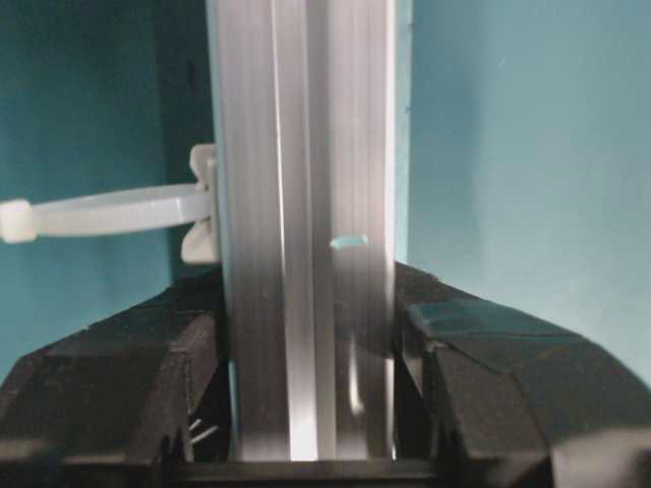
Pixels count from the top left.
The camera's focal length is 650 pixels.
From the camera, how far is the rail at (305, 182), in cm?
about 10.9 centimetres
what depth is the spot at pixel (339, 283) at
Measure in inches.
about 4.4 inches
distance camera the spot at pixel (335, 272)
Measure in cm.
about 11.3 centimetres
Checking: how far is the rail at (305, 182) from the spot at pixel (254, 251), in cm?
about 1.5 centimetres
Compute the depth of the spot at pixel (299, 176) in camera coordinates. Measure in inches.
about 4.3 inches
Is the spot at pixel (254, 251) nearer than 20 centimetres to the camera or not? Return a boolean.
true
